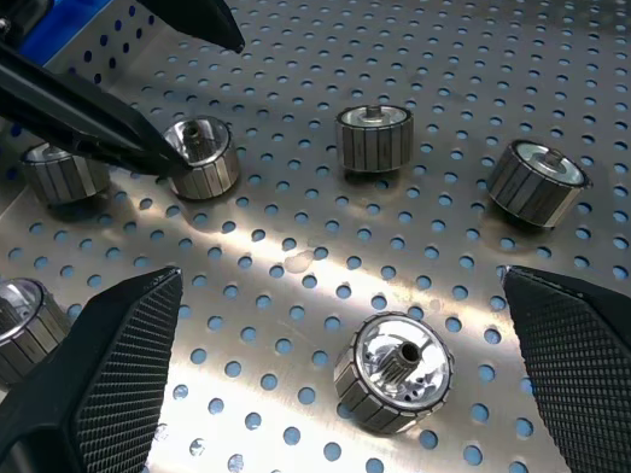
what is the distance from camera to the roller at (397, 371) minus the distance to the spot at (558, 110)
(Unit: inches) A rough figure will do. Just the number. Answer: -5
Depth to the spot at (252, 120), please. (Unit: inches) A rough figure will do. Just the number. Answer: 11
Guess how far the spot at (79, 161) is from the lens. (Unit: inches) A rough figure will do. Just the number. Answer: 9
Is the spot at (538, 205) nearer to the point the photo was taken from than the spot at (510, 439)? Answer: No
